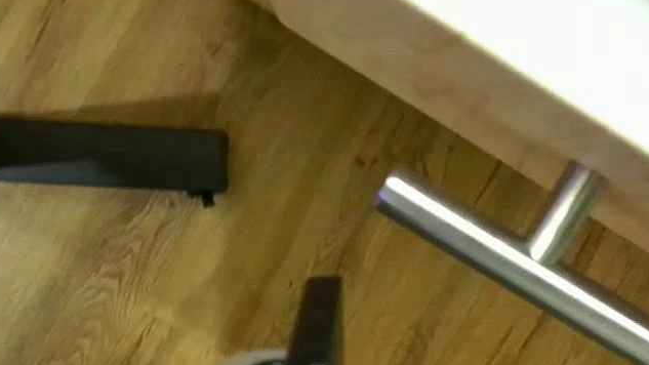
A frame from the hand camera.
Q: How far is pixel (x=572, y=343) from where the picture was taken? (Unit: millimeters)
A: Approximately 899 millimeters
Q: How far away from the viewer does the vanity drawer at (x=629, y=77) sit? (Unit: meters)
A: Approximately 0.130 meters
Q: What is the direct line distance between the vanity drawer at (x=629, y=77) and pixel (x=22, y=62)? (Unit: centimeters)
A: Approximately 88.5 centimeters
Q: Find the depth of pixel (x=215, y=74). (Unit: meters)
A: Approximately 0.901 meters
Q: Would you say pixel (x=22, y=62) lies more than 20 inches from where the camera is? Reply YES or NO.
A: YES
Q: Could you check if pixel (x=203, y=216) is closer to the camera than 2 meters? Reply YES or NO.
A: YES
